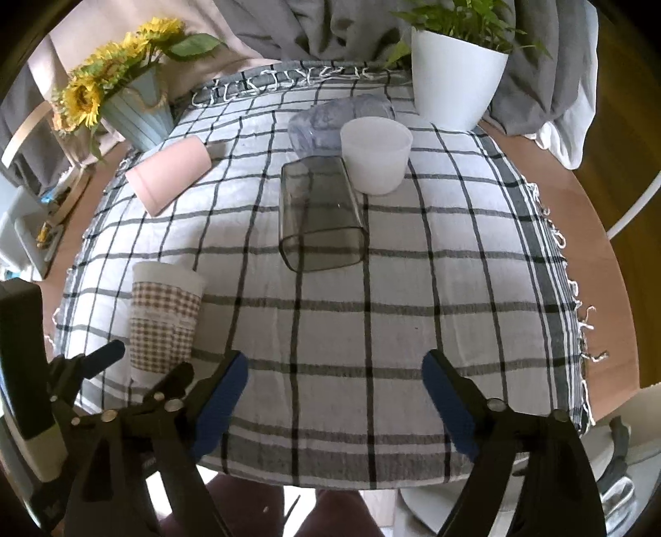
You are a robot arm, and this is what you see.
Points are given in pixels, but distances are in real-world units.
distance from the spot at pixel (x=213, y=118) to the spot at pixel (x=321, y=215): 15.1 inches
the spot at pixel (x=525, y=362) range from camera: 6.7 inches
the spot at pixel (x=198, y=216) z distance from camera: 10.2 inches
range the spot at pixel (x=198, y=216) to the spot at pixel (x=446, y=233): 10.6 inches
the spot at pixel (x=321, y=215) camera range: 7.0 inches
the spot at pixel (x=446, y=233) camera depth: 8.9 inches
